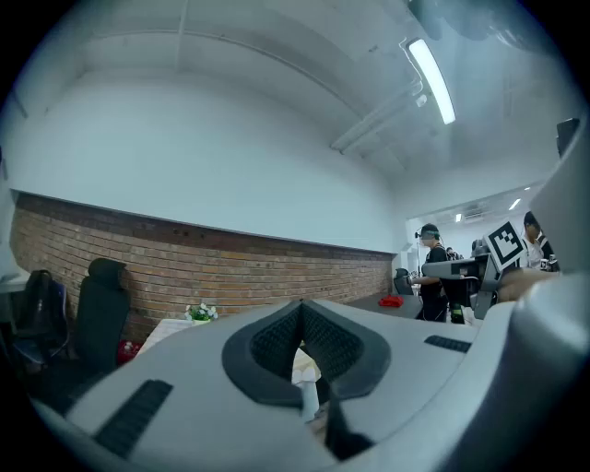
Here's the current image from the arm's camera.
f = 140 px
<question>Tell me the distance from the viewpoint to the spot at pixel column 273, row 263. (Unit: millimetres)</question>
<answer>Around 1169 millimetres.</answer>
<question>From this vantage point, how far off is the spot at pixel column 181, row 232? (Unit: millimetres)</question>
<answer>Around 819 millimetres.</answer>
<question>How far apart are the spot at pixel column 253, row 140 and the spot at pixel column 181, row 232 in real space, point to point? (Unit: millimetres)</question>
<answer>Around 965 millimetres.</answer>
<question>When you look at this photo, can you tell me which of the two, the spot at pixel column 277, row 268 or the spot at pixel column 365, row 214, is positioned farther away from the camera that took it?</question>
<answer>The spot at pixel column 365, row 214.</answer>
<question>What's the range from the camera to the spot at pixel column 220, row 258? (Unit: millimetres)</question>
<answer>Around 948 millimetres.</answer>
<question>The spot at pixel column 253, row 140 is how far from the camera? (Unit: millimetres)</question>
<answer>Around 1078 millimetres.</answer>
